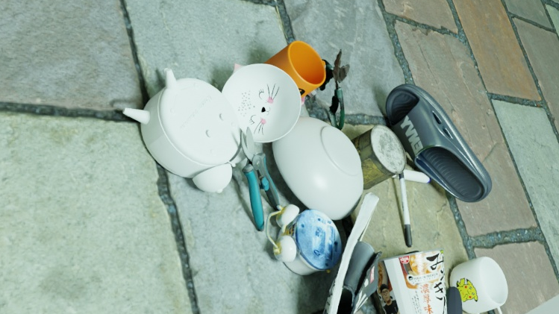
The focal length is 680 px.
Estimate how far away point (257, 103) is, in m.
0.973
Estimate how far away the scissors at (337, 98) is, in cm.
109.0
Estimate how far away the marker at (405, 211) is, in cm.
120.4
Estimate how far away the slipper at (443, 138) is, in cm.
126.0
